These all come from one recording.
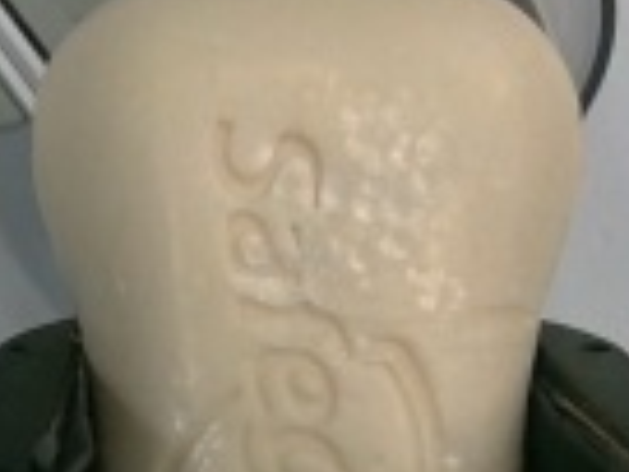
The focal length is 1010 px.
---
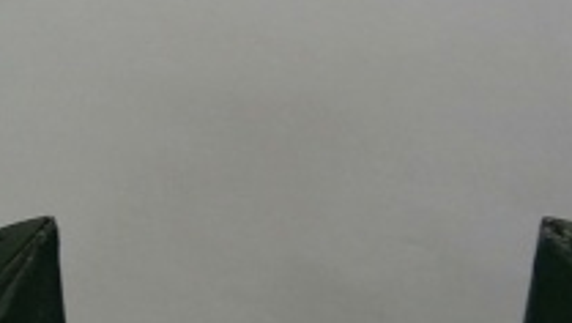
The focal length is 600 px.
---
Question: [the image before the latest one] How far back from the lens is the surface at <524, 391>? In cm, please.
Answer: Estimated at 8.9 cm.

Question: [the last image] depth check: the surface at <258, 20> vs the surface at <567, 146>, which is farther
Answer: My answer is the surface at <258, 20>.

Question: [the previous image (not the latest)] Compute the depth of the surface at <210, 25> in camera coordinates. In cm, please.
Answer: 8.5 cm.

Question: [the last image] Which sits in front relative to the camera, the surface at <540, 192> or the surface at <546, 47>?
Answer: The surface at <540, 192> is closer.

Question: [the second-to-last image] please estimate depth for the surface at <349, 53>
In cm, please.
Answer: Around 8.4 cm.

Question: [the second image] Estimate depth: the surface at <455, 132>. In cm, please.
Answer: It's about 18.8 cm away.

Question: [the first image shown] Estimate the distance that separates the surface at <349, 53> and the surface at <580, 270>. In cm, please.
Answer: Around 14.2 cm, point to point.

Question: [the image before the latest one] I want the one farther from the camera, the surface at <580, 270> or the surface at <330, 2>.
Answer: The surface at <580, 270>, I'd say.

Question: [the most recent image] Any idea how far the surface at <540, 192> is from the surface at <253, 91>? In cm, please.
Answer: That's roughly 9.2 cm.

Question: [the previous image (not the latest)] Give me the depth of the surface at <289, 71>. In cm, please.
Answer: Approximately 8.3 cm.

